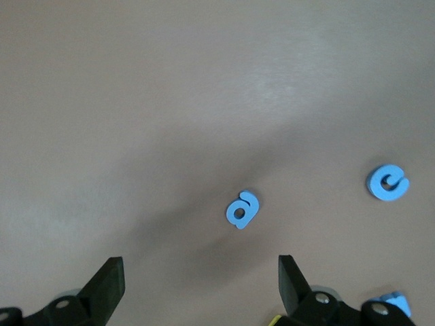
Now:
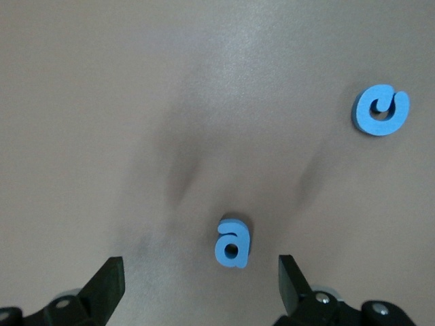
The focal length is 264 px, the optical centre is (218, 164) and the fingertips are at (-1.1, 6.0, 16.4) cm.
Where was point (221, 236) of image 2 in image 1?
[237, 200]
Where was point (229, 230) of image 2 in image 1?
[245, 198]
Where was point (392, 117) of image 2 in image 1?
[394, 190]
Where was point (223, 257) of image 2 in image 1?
[231, 215]
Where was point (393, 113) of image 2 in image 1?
[396, 188]
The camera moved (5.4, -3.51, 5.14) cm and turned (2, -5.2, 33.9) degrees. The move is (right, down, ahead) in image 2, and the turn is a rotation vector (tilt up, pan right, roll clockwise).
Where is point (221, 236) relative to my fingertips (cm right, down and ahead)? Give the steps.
In image 1: (237, 200)
Lens distortion: small
Without the rotation = (237, 200) rotated by (-2, 5.2, -33.9) degrees = (280, 185)
Parallax in x = 280 - 221 = 59 px
Pixels from centre = 280 - 218 = 62 px
Depth = (focal length × move right - pixels from centre × move ahead) / parallax = (264 × 5.4 - 62 × 5.14) / 59 = (1425.6 - 318.68) / 59 = 1106.92 / 59 = 18.8 cm
Right of the camera = (x - centre x) × depth / focal length = (221 - 218) × 18.8 / 264 = 0.2 cm
Down from the camera = (y - centre y) × depth / focal length = (236 - 164) × 18.8 / 264 = 5.1 cm
Offset = (right, down, depth) - fingertips = (0.2, 5.1, 18.8) - (-1.1, 6.0, 16.4) = (1.3, -0.9, 2.4) cm
If I closed now, would that point be between the fingertips? no
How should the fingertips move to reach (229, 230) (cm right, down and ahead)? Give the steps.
In image 1: (245, 198)
Lens distortion: small
Without the rotation = (245, 198) rotated by (-2, 5.2, -33.9) degrees = (286, 179)
Parallax in x = 286 - 229 = 57 px
Pixels from centre = 286 - 218 = 68 px
Depth = (focal length × move right - pixels from centre × move ahead) / parallax = (264 × 5.4 - 68 × 5.14) / 57 = (1425.6 - 349.52) / 57 = 1076.08 / 57 = 18.9 cm
Right of the camera = (x - centre x) × depth / focal length = (229 - 218) × 18.9 / 264 = 0.8 cm
Down from the camera = (y - centre y) × depth / focal length = (230 - 164) × 18.9 / 264 = 4.7 cm
Offset = (right, down, depth) - fingertips = (0.8, 4.7, 18.9) - (-1.1, 6.0, 16.4) = (1.9, -1.3, 2.5) cm
If I closed now, would that point be between the fingertips? no
